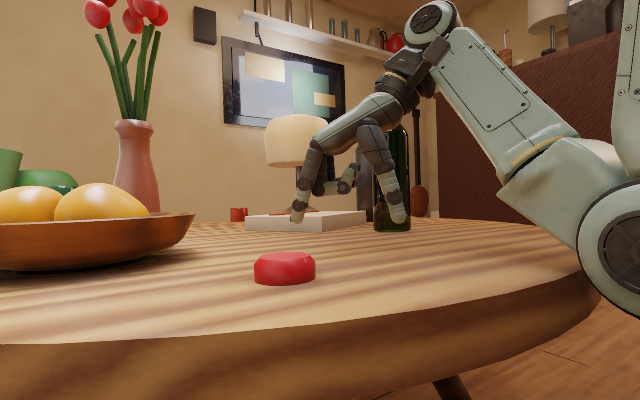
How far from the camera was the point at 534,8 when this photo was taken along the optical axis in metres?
2.969

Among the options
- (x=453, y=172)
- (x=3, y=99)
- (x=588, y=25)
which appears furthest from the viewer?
(x=453, y=172)

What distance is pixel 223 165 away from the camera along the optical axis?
298.9 centimetres

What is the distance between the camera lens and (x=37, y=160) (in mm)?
2296

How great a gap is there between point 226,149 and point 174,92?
0.615 meters

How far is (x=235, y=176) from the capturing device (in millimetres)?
3046

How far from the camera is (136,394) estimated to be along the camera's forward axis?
17.1cm

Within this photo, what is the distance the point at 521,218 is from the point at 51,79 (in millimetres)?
3703

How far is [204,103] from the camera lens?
290.9 cm

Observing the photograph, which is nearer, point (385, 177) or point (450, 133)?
point (385, 177)

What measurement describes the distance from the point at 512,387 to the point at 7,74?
10.548ft

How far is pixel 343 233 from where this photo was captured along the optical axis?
67.6cm

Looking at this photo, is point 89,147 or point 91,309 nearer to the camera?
point 91,309

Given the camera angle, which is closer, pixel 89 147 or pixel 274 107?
pixel 89 147

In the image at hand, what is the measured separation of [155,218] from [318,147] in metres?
0.211

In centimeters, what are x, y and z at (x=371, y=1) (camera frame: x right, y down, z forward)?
(55.9, -215.4, 364.2)

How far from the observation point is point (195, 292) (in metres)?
0.258

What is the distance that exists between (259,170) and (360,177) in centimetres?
230.2

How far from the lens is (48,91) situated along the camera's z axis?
233.5 centimetres

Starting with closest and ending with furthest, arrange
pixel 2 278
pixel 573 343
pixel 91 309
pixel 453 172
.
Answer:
pixel 91 309 → pixel 2 278 → pixel 573 343 → pixel 453 172

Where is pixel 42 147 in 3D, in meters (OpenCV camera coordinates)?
(-1.911, -0.362, 2.312)

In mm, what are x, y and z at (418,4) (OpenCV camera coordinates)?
(1093, -2170, 3725)

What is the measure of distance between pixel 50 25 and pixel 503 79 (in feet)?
10.112
